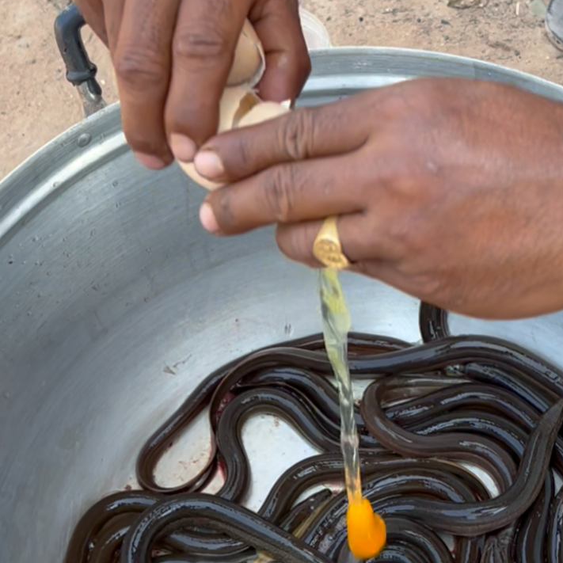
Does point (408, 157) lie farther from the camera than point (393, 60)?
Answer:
no
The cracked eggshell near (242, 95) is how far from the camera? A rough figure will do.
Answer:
It's roughly 0.45 meters from the lens.
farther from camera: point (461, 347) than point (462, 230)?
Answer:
yes
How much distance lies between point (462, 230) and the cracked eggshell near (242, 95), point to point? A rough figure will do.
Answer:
That's roughly 0.11 meters.
